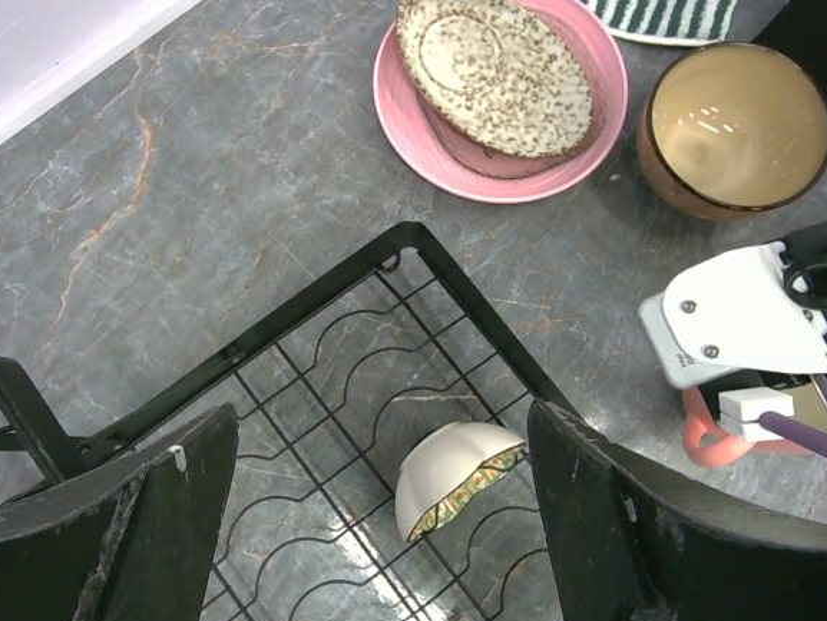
**Question:** How far left or right should I steer the arm to line up with the small patterned oval dish at <486, 60>? Give it in cm. A rough figure will do. Number only. Use signs: + is left.
**Answer:** -8

**Question:** Which direction, left or right, aligns the end effector with the tan bowl at <734, 129>?
**Answer:** right

**Question:** My fingers vs the pink plate at <397, 99>: how far apart, left to right? Give it in cm. A rough figure will do. Number only. Positive means left.
**Answer:** -1

**Question:** whats the distance to the dish rack at <390, 350> from the gripper fingers
Give it in cm. A rough figure will do. Number only.
**Answer:** 28

**Question:** Project the fingertip-to-tan bowl at <734, 129> vector onto the approach axis: how long is it? Give it in cm. A rough figure will do. Number only.
**Answer:** 33

